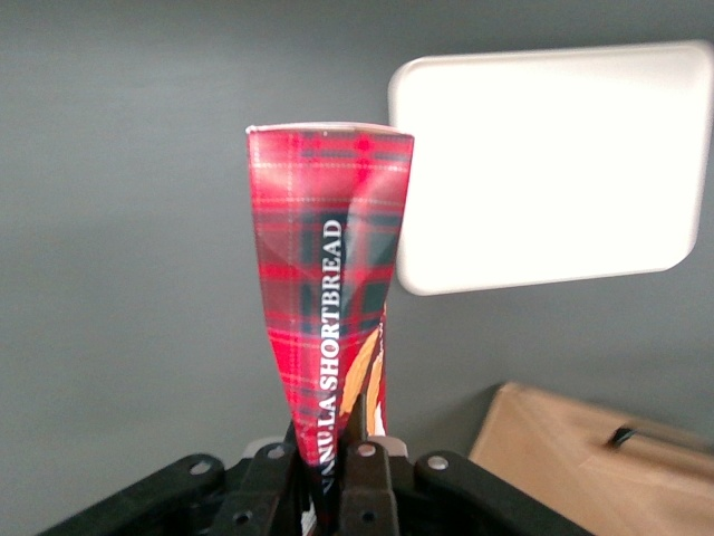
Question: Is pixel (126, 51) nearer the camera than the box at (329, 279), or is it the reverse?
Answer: the box at (329, 279)

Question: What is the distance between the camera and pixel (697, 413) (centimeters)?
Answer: approximately 62.9 cm

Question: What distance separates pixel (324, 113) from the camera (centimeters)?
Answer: approximately 47.1 cm

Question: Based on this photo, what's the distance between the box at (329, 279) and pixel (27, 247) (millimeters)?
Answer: approximately 522 mm

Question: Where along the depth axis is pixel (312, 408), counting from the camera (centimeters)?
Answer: approximately 10.8 cm

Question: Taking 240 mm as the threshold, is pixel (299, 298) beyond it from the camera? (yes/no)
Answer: no

